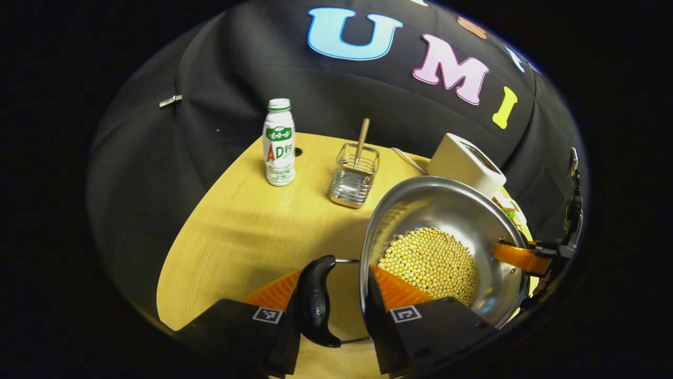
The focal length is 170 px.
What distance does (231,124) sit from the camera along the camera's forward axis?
509 millimetres

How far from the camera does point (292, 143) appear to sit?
0.29 m

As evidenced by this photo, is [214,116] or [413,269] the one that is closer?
[413,269]

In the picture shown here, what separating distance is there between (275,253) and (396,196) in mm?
198

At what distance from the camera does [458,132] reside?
591 millimetres

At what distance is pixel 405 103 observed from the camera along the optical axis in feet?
1.74

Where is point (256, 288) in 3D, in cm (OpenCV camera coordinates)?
(-11.8, 15.2, 18.3)

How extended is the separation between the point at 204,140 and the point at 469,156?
2.847ft

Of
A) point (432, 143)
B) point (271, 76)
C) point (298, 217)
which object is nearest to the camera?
point (298, 217)

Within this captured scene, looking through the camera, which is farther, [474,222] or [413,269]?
[474,222]

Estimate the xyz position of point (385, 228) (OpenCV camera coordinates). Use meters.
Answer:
(0.049, 0.043, 0.177)

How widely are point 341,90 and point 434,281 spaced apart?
0.65 m

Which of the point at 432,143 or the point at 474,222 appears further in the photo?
the point at 432,143

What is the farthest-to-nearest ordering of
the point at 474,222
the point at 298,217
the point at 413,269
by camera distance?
the point at 298,217
the point at 474,222
the point at 413,269

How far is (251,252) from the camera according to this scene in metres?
0.22

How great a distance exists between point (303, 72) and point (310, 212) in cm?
52.2

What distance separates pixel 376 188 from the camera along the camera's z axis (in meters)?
0.40

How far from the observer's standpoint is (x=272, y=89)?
45.2cm

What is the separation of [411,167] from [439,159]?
4.00 inches

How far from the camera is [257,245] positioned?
0.24 m

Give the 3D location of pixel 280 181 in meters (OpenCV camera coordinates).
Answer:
(-0.121, -0.027, 0.329)

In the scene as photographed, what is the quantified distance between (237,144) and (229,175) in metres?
0.35

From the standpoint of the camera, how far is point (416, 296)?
0.07 meters
